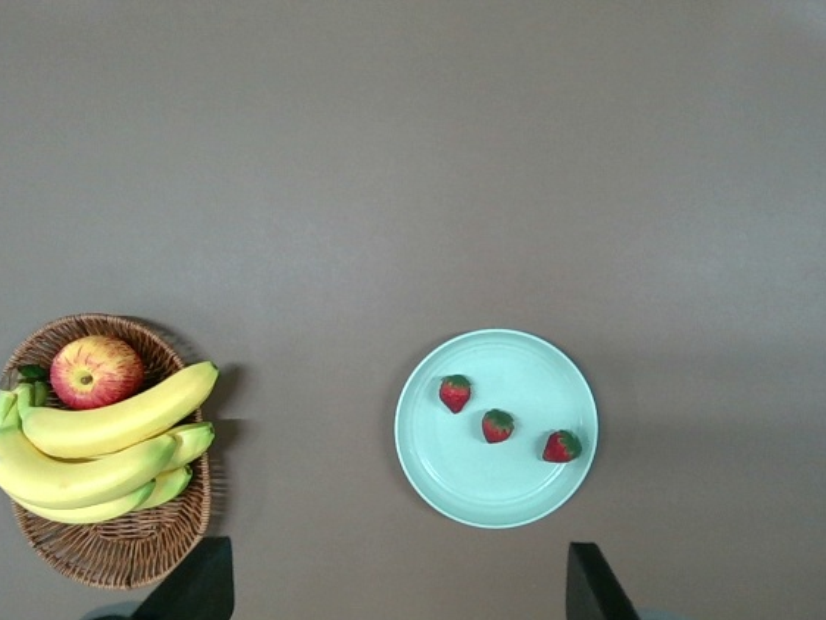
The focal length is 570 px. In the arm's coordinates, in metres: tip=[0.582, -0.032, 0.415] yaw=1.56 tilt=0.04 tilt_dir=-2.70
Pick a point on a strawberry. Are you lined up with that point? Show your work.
Strawberry: at (456, 388)
Spot straight below the gripper: (434, 399)
Offset right in the picture ≈ 0.022 m
Offset up in the picture ≈ 0.013 m
Picture right, in the arm's axes = (cos(yaw), sin(yaw)) = (cos(1.56), sin(1.56)) = (0.011, 1.000)
Picture up, in the arm's axes = (-sin(yaw), cos(yaw)) = (-1.000, 0.011)
Move = offset right × picture right + offset up × picture up = 0.022 × (0.011, 1.000) + 0.013 × (-1.000, 0.011) = (-0.013, 0.022) m
Goal = tip + move = (0.582, -0.032) + (-0.013, 0.022) = (0.569, -0.010) m
Distance to move = √((-0.013)² + 0.022²) = 0.026 m
Lined up (within 0.02 m)? 0.026 ≥ 0.02, so no
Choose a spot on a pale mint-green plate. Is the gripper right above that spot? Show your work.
Pale mint-green plate: at (488, 485)
Spot straight below the gripper: (434, 399)
Offset right in the picture ≈ 0.054 m
Offset up in the picture ≈ -0.089 m
Picture right, in the arm's axes = (cos(yaw), sin(yaw)) = (cos(1.56), sin(1.56)) = (0.011, 1.000)
Picture up, in the arm's axes = (-sin(yaw), cos(yaw)) = (-1.000, 0.011)
Move = offset right × picture right + offset up × picture up = 0.054 × (0.011, 1.000) + (-0.089) × (-1.000, 0.011) = (0.090, 0.053) m
Goal = tip + move = (0.582, -0.032) + (0.090, 0.053) = (0.672, 0.021) m
Distance to move = √(0.090² + 0.053²) = 0.104 m
Lined up (within 0.02 m)? 0.104 ≥ 0.02, so no
